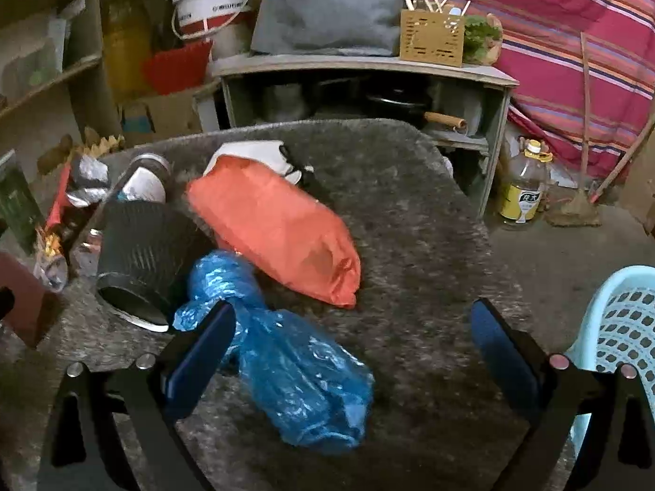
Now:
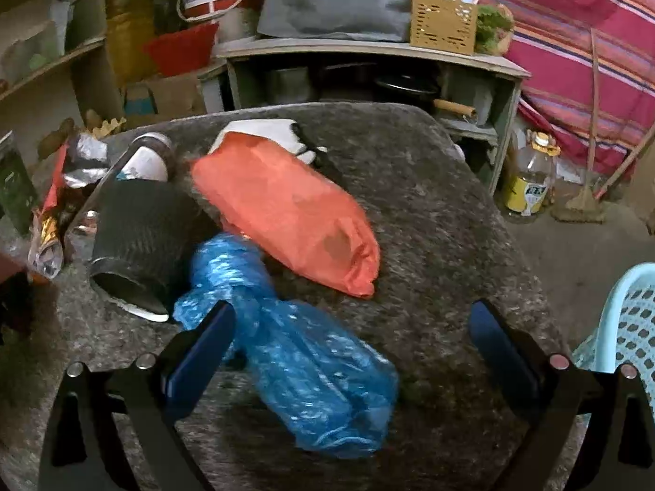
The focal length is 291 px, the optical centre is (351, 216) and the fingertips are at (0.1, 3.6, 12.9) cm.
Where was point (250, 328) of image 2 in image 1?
[241, 335]
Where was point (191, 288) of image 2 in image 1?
[189, 300]
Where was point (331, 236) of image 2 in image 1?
[316, 251]
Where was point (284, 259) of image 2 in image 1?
[273, 273]
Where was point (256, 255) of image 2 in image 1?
[247, 270]
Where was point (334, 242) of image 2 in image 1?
[319, 257]
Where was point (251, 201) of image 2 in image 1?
[243, 219]
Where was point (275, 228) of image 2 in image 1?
[265, 245]
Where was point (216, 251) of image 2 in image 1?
[211, 266]
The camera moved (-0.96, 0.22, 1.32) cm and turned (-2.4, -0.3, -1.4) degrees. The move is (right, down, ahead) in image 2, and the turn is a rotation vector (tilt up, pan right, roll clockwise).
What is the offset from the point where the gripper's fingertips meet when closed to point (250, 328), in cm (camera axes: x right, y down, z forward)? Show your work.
Match in image 1: (241, 335)
Lens distortion: too large to triangulate
Depth by eye ≈ 11.1 cm
Right of the camera ≈ -4.3 cm
Down from the camera ≈ 4.7 cm
Offset = (right, down, depth) - fingertips = (-4.3, 4.7, 11.1) - (0.1, 3.6, 12.9) = (-4.4, 1.1, -1.8) cm
If I closed now, would that point be between the fingertips? maybe
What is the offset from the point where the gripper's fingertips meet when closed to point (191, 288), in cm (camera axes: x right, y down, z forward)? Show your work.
Match in image 1: (189, 300)
Lens distortion: too large to triangulate
Depth by eye ≈ 13.5 cm
Right of the camera ≈ -8.5 cm
Down from the camera ≈ 3.9 cm
Offset = (right, down, depth) - fingertips = (-8.5, 3.9, 13.5) - (0.1, 3.6, 12.9) = (-8.6, 0.3, 0.6) cm
If I closed now, would that point be between the fingertips? no
